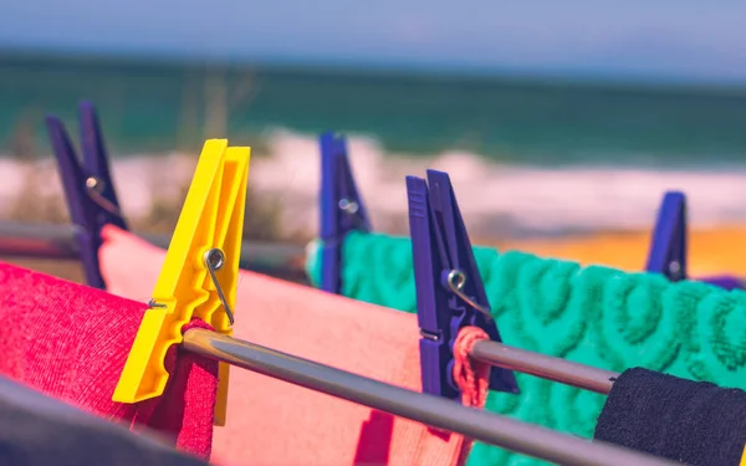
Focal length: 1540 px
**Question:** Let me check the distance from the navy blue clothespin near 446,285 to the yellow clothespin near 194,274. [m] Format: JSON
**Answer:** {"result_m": 0.078}

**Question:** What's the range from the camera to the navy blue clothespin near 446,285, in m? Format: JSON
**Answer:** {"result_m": 0.463}

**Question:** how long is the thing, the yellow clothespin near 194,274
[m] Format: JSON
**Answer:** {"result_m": 0.074}

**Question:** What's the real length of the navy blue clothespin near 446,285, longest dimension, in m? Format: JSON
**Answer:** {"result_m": 0.068}

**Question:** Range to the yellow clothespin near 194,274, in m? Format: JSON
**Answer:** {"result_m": 0.436}

